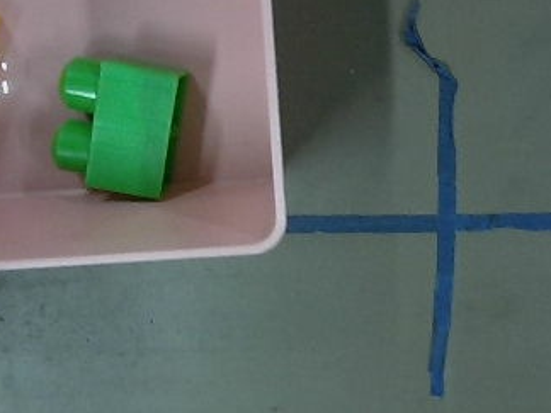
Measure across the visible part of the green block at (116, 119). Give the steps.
True span: about 6.3 cm
Endpoints: (104, 189), (126, 63)
Span in pixels = sqrt((126 - 104)^2 + (189 - 63)^2) = 128 px
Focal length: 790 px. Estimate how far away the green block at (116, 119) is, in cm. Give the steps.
Depth = focal length * true span / span in pixels = 790 * 6.3 / 128 = 38.9 cm
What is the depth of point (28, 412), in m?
0.45
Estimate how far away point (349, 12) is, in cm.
40.6
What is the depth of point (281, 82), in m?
0.41
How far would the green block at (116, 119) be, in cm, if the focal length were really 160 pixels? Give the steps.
Depth = focal length * true span / span in pixels = 160 * 6.3 / 128 = 7.9 cm
